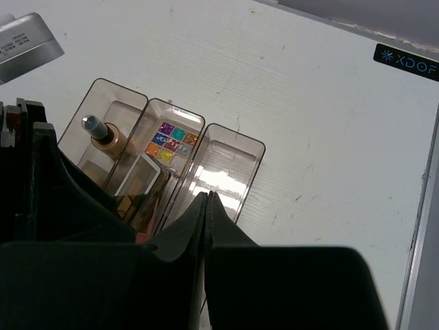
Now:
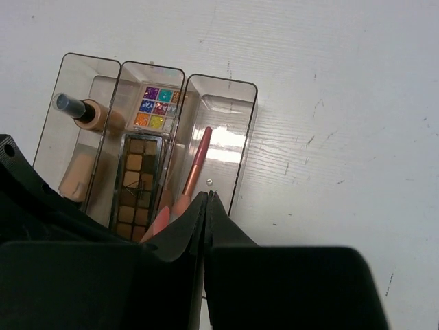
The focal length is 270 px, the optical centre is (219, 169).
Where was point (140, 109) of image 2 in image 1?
[153, 140]
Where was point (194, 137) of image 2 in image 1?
[196, 176]
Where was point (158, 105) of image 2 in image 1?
[170, 141]
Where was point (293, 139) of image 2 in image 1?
[284, 194]
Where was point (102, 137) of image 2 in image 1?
[117, 161]
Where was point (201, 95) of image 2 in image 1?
[210, 140]
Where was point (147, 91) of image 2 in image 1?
[162, 126]
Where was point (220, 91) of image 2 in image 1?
[229, 140]
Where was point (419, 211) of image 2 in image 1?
[378, 275]
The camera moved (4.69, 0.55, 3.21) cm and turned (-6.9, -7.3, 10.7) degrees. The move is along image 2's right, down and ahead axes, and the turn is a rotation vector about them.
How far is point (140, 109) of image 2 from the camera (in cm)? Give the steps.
Same point in image 1: (153, 140)
Lens distortion: small
With the camera's turn undone = (153, 140) rotated by (6.9, 7.3, -10.7) degrees = (180, 117)
Disparity in x = 180 − 140 = 40 px
Pixels from centre = 180 − 219 = -39 px
Depth = (focal length × move right − pixels from centre × move ahead) ÷ disparity = (270 × 4.69 − (-39) × 3.21) ÷ 40 = (1266.3 − (-125.19)) ÷ 40 = 1391.49 ÷ 40 = 34.8 cm
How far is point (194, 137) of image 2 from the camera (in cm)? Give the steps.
Same point in image 1: (196, 176)
Lens distortion: small
With the camera's turn undone = (196, 176) rotated by (6.9, 7.3, -10.7) degrees = (229, 145)
Disparity in x = 229 − 194 = 35 px
Pixels from centre = 229 − 219 = 10 px
Depth = (focal length × move right − pixels from centre × move ahead) ÷ disparity = (270 × 4.69 − 10 × 3.21) ÷ 35 = (1266.3 − 32.1) ÷ 35 = 1234.2 ÷ 35 = 35.3 cm
